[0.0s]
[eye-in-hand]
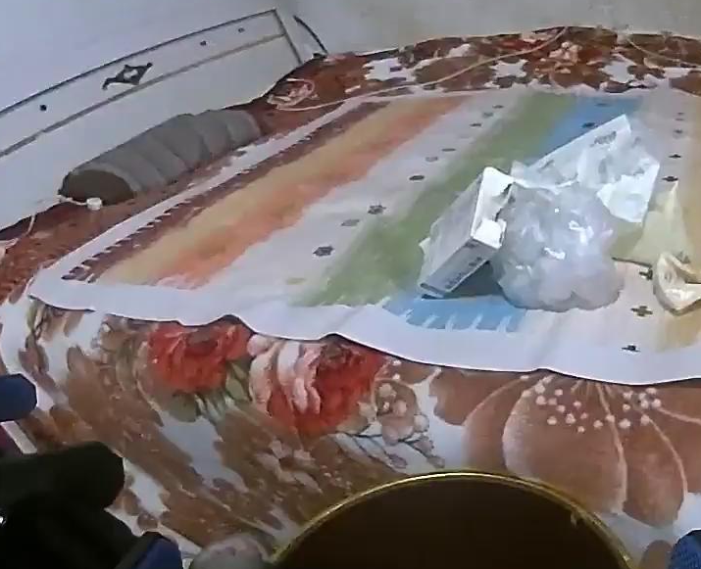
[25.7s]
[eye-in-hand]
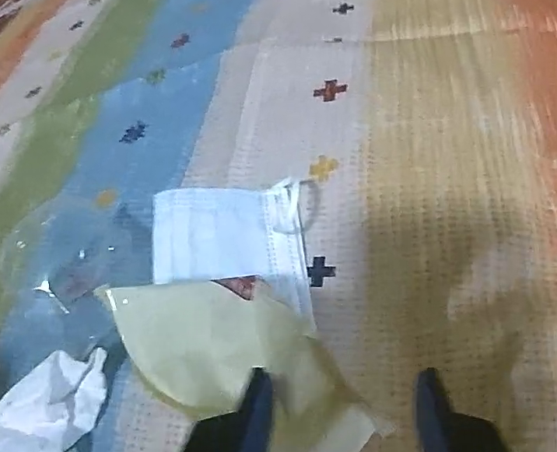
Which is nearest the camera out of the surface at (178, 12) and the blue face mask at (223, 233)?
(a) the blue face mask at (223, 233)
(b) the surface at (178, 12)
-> a
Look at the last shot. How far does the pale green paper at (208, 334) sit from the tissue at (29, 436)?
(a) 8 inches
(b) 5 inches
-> b
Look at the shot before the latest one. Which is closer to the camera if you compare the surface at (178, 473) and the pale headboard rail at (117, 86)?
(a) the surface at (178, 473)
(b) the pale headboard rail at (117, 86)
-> a
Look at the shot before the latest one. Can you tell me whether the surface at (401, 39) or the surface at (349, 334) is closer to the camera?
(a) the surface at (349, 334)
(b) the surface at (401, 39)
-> a
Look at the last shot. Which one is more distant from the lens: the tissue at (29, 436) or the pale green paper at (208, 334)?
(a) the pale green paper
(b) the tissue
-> b
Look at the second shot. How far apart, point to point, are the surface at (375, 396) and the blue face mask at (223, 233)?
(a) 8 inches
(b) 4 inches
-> b
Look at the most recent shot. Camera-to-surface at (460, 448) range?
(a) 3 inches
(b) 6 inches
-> a
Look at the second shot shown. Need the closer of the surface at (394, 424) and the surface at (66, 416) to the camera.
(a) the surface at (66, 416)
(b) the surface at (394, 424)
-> b
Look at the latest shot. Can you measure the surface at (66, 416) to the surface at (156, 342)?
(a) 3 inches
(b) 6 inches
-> a
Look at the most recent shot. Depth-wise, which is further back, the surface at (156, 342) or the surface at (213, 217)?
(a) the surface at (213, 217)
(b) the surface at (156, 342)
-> a
